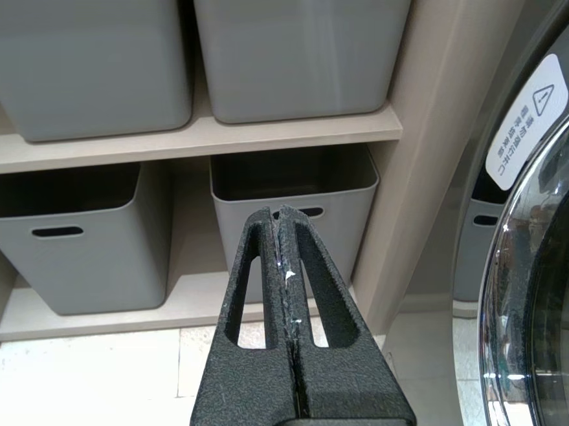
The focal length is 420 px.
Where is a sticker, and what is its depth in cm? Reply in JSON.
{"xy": [540, 102], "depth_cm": 29.1}
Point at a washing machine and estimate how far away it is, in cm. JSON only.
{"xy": [555, 262], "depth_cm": 32.7}
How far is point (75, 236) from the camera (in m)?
0.653
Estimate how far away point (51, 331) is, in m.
0.830
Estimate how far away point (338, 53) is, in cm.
48.2
